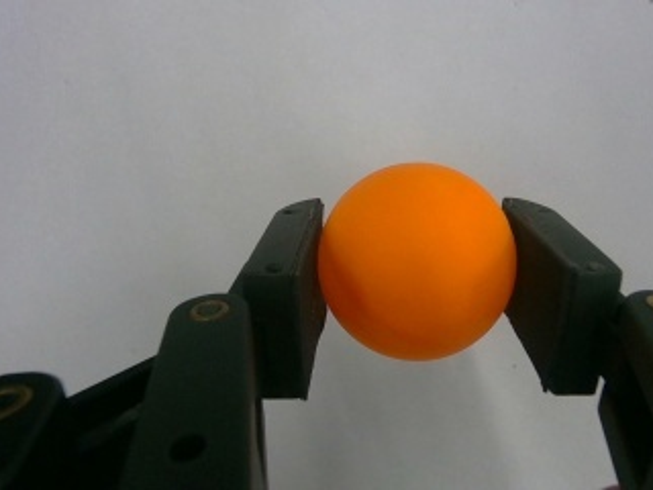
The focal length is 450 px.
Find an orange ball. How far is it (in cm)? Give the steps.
Pixel: (415, 248)
Opposite edges: (417, 164), (417, 358)
Size in pixels = 358 − 164 = 194 px
Physical size ≈ 4.1 cm
Depth = focal length × physical size ÷ size in pixels = 450 × 4.1 ÷ 194 = 9.5 cm
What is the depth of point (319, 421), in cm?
16.4
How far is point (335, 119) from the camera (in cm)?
17.2
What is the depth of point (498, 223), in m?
0.09
